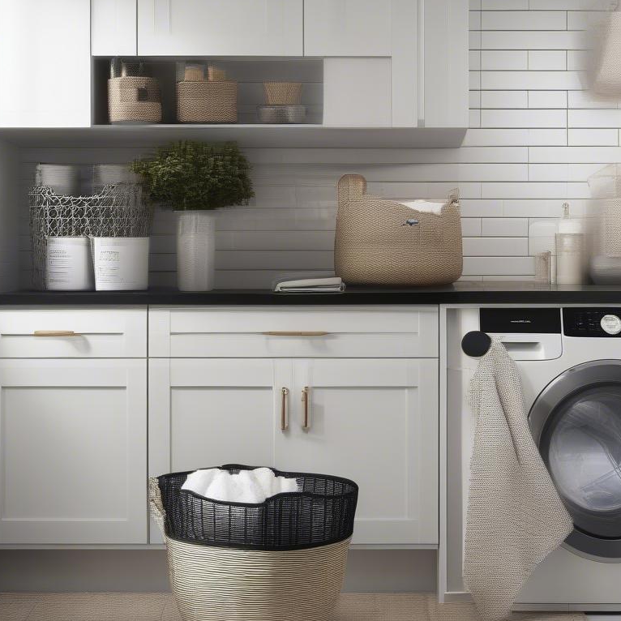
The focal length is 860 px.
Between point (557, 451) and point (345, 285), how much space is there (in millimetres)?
877

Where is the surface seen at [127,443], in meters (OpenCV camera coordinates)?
(-0.54, 0.39, 2.53)

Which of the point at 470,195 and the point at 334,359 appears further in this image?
the point at 470,195

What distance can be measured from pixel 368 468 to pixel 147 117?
4.24 ft

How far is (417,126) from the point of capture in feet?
8.85

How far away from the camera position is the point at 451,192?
2.81 m

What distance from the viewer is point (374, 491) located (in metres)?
2.55

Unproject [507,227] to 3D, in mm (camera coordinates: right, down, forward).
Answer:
(722, -306, 3152)

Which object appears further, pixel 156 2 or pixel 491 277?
pixel 491 277

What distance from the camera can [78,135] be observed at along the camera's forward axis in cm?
284

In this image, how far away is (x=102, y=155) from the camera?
10.1ft

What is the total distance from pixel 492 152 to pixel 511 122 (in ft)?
0.42

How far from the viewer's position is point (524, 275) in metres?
3.16

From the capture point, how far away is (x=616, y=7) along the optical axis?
3075 mm

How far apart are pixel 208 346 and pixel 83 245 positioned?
1.83 feet

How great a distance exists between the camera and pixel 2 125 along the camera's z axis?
265 centimetres

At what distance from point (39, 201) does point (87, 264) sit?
0.88ft

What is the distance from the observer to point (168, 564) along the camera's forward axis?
248cm

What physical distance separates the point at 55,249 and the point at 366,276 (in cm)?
99

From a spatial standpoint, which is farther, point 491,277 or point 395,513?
point 491,277

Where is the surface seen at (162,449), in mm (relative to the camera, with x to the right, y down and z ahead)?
(-437, 410, 2537)
